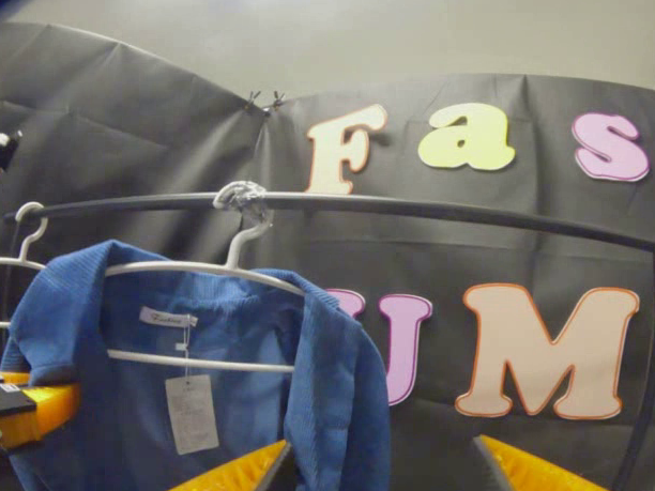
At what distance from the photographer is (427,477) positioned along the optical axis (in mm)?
528

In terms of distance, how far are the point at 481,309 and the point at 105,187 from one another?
3.034ft

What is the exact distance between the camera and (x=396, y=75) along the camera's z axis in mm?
1076

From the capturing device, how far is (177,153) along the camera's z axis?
0.929m

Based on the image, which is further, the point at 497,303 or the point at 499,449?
the point at 497,303

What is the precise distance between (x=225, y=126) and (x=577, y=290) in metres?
1.183

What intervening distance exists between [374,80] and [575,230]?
44.39 inches

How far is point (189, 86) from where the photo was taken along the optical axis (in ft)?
3.282

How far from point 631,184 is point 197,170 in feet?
3.819

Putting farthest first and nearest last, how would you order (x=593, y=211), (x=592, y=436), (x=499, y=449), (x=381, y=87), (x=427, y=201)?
(x=381, y=87)
(x=593, y=211)
(x=592, y=436)
(x=427, y=201)
(x=499, y=449)

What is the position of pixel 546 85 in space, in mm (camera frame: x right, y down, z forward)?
(597, -582, 750)

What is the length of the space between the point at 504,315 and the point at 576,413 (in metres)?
0.272

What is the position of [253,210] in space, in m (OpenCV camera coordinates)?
(-0.071, -0.039, 0.318)

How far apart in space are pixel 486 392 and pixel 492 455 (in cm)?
55.2

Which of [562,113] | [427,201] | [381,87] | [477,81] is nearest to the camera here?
[427,201]

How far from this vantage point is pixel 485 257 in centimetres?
63.9

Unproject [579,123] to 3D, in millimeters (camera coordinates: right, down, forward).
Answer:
(619, -403, 656)

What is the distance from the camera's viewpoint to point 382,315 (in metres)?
0.724

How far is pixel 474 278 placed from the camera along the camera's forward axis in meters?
0.635

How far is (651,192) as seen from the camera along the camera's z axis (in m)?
0.502

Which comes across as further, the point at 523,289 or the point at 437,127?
the point at 437,127

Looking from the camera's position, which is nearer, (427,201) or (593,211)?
(427,201)

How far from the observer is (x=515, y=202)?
0.664m
